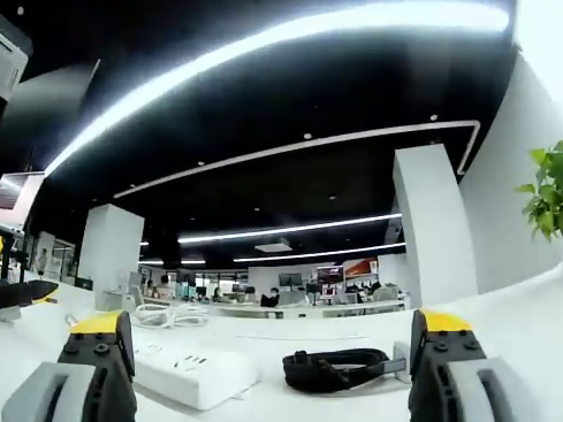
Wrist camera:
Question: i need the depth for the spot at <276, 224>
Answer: Around 4.821 metres.

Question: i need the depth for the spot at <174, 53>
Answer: Around 1.532 metres.

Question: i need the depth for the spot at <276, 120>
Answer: Around 2.412 metres.

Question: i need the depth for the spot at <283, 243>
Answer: Around 4.966 metres.

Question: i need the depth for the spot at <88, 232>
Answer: Around 3.864 metres.

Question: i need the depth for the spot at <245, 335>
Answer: Around 0.496 metres.

